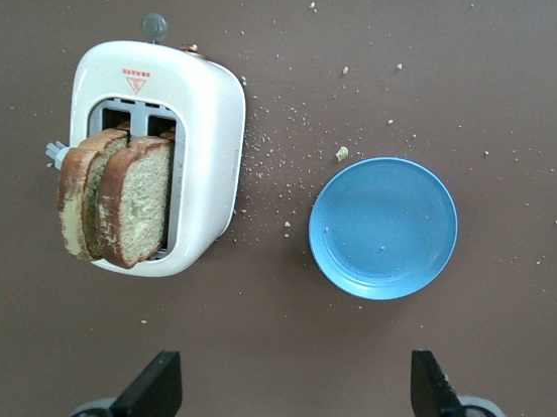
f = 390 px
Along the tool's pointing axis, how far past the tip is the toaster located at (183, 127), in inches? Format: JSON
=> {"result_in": 7.7}
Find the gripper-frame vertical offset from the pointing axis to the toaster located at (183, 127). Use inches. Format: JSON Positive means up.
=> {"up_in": 4.8}
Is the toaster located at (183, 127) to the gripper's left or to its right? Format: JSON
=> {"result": "left"}
